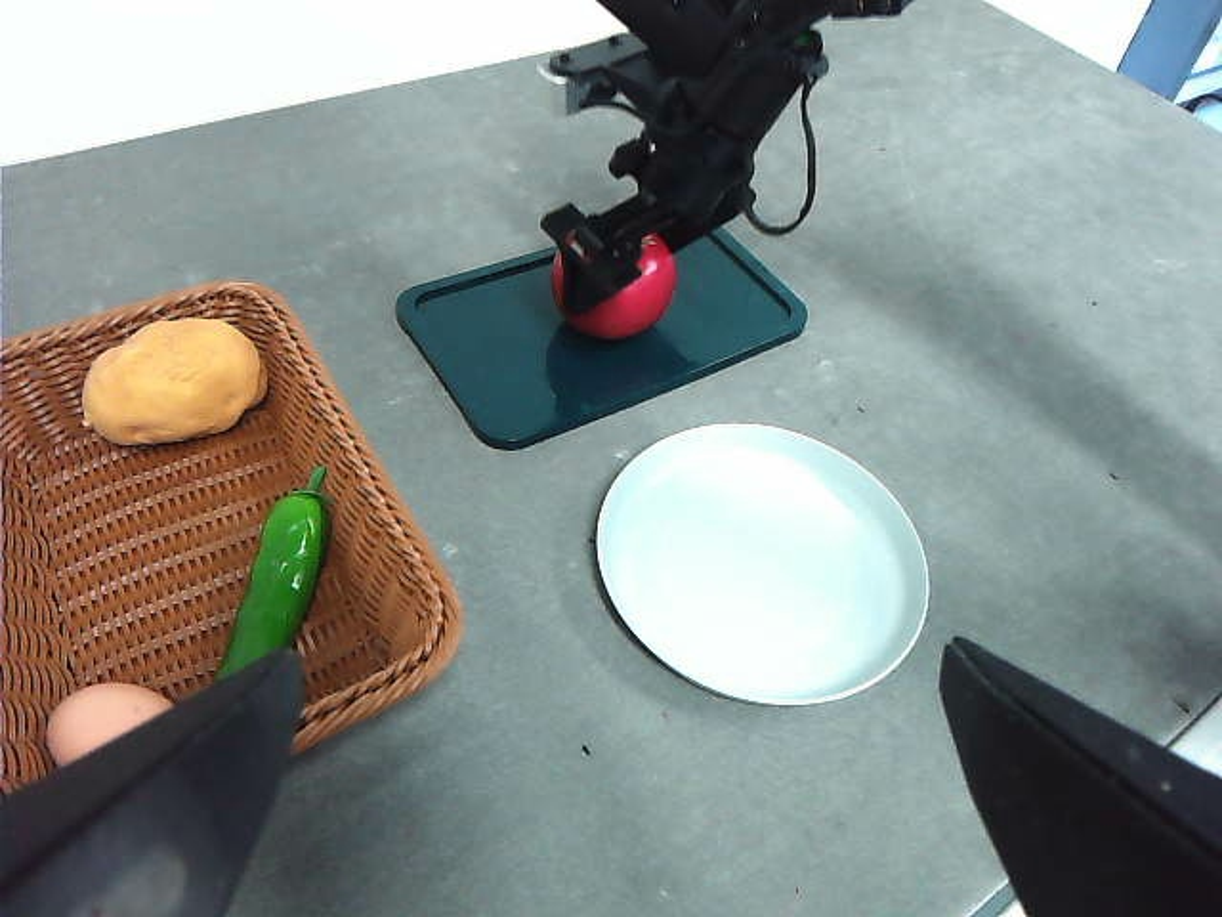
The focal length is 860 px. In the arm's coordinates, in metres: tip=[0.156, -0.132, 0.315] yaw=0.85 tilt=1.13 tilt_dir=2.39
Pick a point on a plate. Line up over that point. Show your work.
Plate: pixel (760, 562)
Spot straight below the gripper: below the picture
Offset right in the picture ~ 0.095 m
Offset up in the picture ~ 0.238 m
Picture right, in the arm's axes = (cos(yaw), sin(yaw)) = (cos(0.85), sin(0.85)) = (0.660, 0.751)
Picture up, in the arm's axes = (-sin(yaw), cos(yaw)) = (-0.751, 0.660)
Move = offset right * picture right + offset up * picture up = 0.095 * (0.660, 0.751) + 0.238 * (-0.751, 0.660) = (-0.116, 0.228) m
Goal = tip + move = (0.156, -0.132) + (-0.116, 0.228) = (0.040, 0.096) m
Length of the move = sqrt((-0.116)**2 + 0.228**2) = 0.256 m
Lined up to begin with (within 0.02 m)? 0.256 >= 0.02, so no
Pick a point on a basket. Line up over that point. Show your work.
Basket: pixel (128, 539)
Spot straight below the gripper: below the picture
Offset right in the picture ~ -0.247 m
Offset up in the picture ~ 0.227 m
Picture right, in the arm's axes = (cos(yaw), sin(yaw)) = (cos(0.85), sin(0.85)) = (0.660, 0.751)
Picture up, in the arm's axes = (-sin(yaw), cos(yaw)) = (-0.751, 0.660)
Move = offset right * picture right + offset up * picture up = -0.247 * (0.660, 0.751) + 0.227 * (-0.751, 0.660) = (-0.333, -0.036) m
Goal = tip + move = (0.156, -0.132) + (-0.333, -0.036) = (-0.177, -0.168) m
Length of the move = sqrt((-0.333)**2 + (-0.036)**2) = 0.335 m
Lined up to begin with (within 0.02 m)? 0.335 >= 0.02, so no
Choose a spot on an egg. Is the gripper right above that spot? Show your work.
Egg: pixel (96, 715)
Spot straight below the gripper: below the picture
Offset right in the picture ~ -0.205 m
Offset up in the picture ~ 0.110 m
Picture right, in the arm's axes = (cos(yaw), sin(yaw)) = (cos(0.85), sin(0.85)) = (0.660, 0.751)
Picture up, in the arm's axes = (-sin(yaw), cos(yaw)) = (-0.751, 0.660)
Move = offset right * picture right + offset up * picture up = -0.205 * (0.660, 0.751) + 0.110 * (-0.751, 0.660) = (-0.218, -0.081) m
Goal = tip + move = (0.156, -0.132) + (-0.218, -0.081) = (-0.062, -0.213) m
Length of the move = sqrt((-0.218)**2 + (-0.081)**2) = 0.233 m
Lined up (within 0.02 m)? 0.233 >= 0.02, so no
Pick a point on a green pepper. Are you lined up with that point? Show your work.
Green pepper: pixel (287, 564)
Spot straight below the gripper: below the picture
Offset right in the picture ~ -0.150 m
Offset up in the picture ~ 0.193 m
Picture right, in the arm's axes = (cos(yaw), sin(yaw)) = (cos(0.85), sin(0.85)) = (0.660, 0.751)
Picture up, in the arm's axes = (-sin(yaw), cos(yaw)) = (-0.751, 0.660)
Move = offset right * picture right + offset up * picture up = -0.150 * (0.660, 0.751) + 0.193 * (-0.751, 0.660) = (-0.244, 0.015) m
Goal = tip + move = (0.156, -0.132) + (-0.244, 0.015) = (-0.088, -0.117) m
Length of the move = sqrt((-0.244)**2 + 0.015**2) = 0.244 m
Lined up (within 0.02 m)? 0.244 >= 0.02, so no
